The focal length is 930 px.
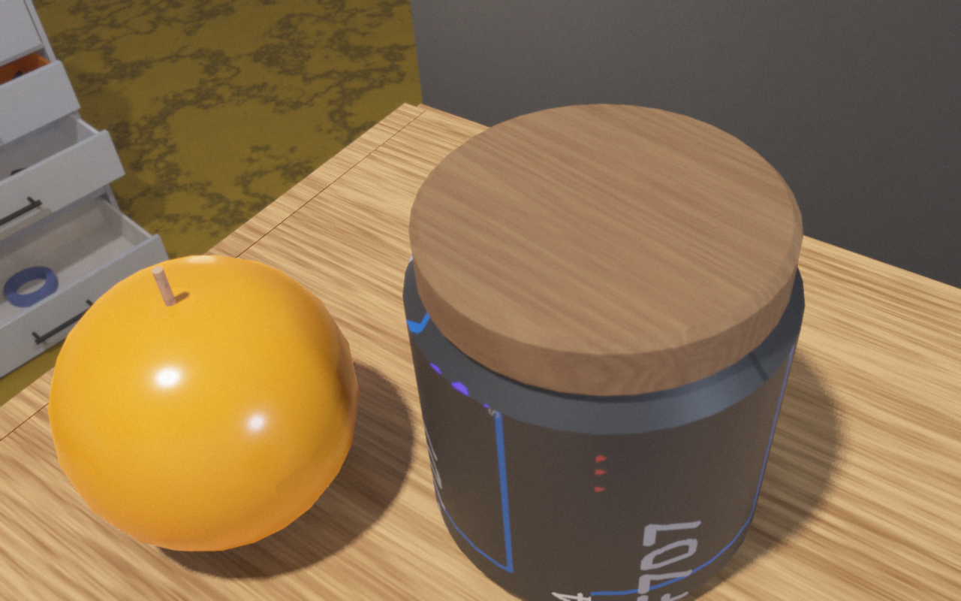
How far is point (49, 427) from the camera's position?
0.279 metres

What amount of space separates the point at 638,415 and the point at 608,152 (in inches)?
2.41

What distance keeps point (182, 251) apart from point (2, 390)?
19.56 inches

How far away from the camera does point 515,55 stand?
3.795 ft

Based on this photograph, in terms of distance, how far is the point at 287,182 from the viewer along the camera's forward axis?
2.353 m

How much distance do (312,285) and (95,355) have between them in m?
0.115

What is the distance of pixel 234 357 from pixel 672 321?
9.9 centimetres

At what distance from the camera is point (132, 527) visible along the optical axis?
21.3 centimetres

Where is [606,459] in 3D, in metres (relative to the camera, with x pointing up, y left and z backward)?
(-0.030, -0.024, -0.177)

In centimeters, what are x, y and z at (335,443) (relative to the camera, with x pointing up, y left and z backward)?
(-3.5, 3.5, -22.4)

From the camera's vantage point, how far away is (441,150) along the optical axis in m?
0.371

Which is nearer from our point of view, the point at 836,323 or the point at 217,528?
the point at 217,528

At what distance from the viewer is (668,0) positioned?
988 millimetres

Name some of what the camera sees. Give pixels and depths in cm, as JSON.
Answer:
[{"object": "jar", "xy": [602, 346], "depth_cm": 16.1}]

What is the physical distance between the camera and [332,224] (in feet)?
1.118

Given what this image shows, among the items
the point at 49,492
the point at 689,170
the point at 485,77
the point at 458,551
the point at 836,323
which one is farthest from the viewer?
the point at 485,77

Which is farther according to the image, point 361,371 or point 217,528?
point 361,371

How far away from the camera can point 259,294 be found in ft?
0.718
